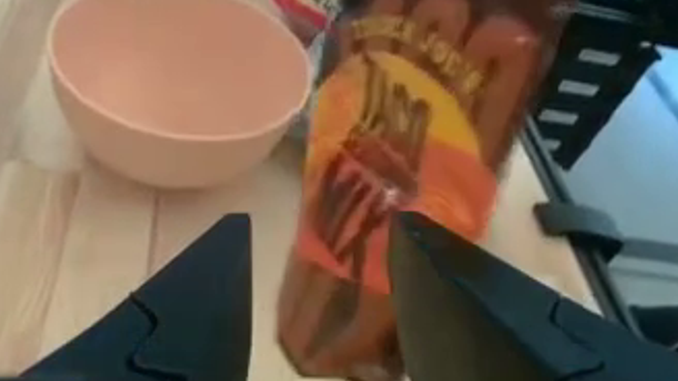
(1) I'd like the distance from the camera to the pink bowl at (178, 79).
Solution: Around 16.8 inches.
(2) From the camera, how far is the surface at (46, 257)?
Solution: Looks like 13.2 inches.
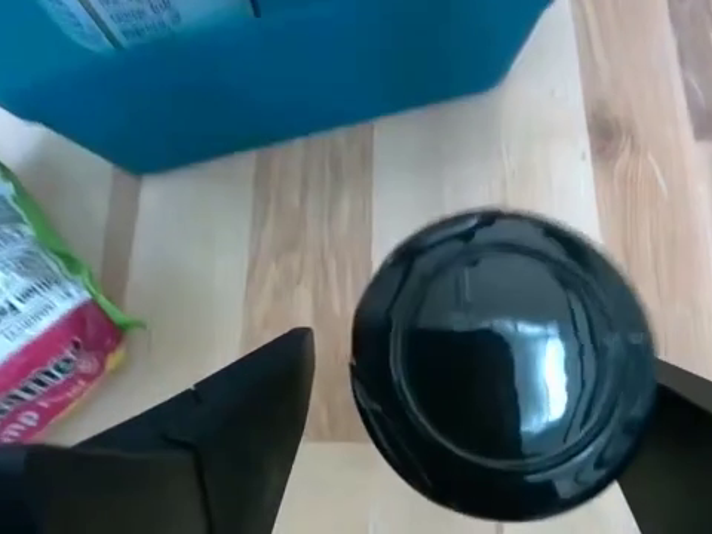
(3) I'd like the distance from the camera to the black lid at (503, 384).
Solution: Around 2.4 inches.
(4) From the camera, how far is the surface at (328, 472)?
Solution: Looks like 6.3 inches.
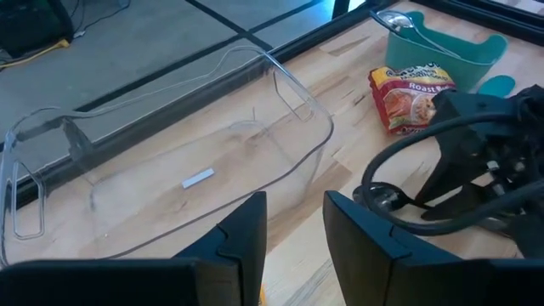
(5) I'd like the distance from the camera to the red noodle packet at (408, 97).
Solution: Around 13.4 inches.
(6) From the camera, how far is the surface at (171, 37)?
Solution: Looks like 89.3 inches.
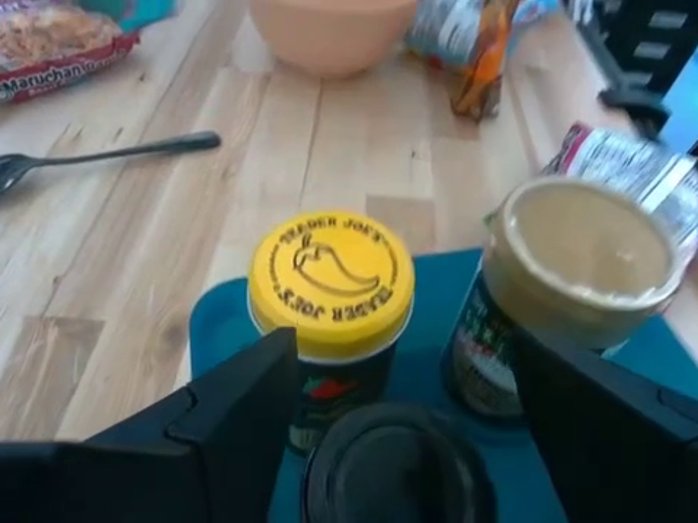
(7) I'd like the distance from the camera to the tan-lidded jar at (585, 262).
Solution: Around 5.6 inches.
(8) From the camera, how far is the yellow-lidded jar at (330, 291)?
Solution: Looks like 4.9 inches.
